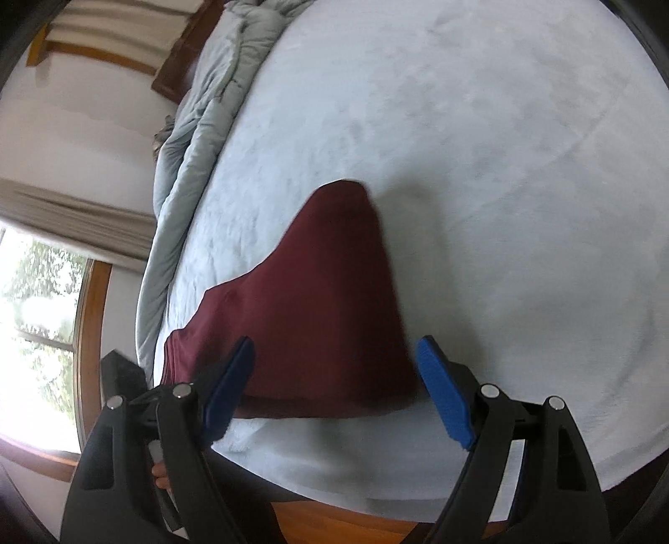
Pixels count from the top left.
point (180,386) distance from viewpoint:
2.8 in
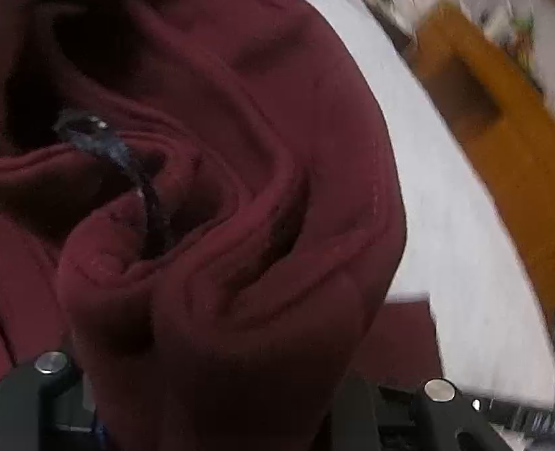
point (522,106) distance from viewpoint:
66.8 in
